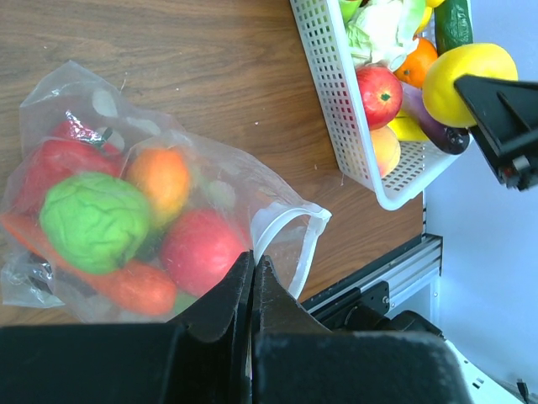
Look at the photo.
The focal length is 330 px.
> Hey, how wide's the lumpy green vegetable located at <94, 216>, in cm?
That'd be about 7.7 centimetres.
> Give me the range from the camera to the lumpy green vegetable located at <94, 216>. Give it in cm.
The lumpy green vegetable located at <94, 216> sits about 22.5 centimetres away.
> Give the 3D distance separating the cucumber located at <452, 14> and the yellow round fruit located at <477, 59>. Give it in cm.
roughly 20.1 centimetres
> How far away does the red fruit located at <382, 93> sit from the point where this was shot, in cm?
38.2 centimetres, roughly.
